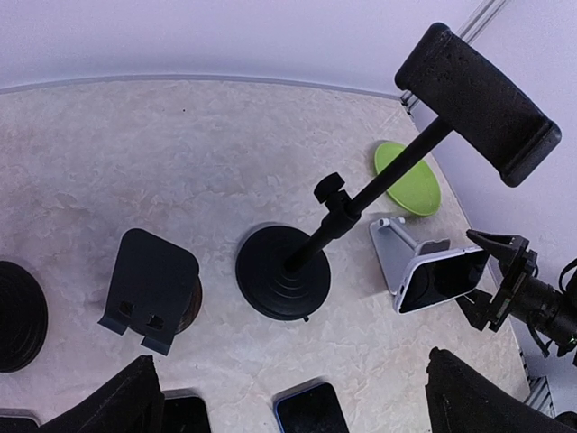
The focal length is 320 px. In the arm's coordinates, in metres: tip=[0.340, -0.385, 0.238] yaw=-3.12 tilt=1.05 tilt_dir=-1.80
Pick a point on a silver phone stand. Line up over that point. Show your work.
Silver phone stand: pixel (395, 245)
Spot straight below the gripper: (199, 382)
Gap right in the picture ≈ 0.236 m
Gap up in the picture ≈ 0.173 m
Picture right, in the arm's axes = (cos(yaw), sin(yaw)) = (cos(-3.12), sin(-3.12)) = (-1.000, -0.022)
Picture up, in the arm's axes = (-sin(yaw), cos(yaw)) = (0.022, -1.000)
Move = gap right × picture right + gap up × picture up = 0.236 × (-1.000, -0.022) + 0.173 × (0.022, -1.000) = (-0.232, -0.178) m
New position = tip + move = (0.340, -0.385) + (-0.232, -0.178) = (0.108, -0.563) m
Length of the move = √((-0.232)² + (-0.178)²) = 0.292 m
Lined up to begin with (within 0.02 m)? 0.292 ≥ 0.02, so no
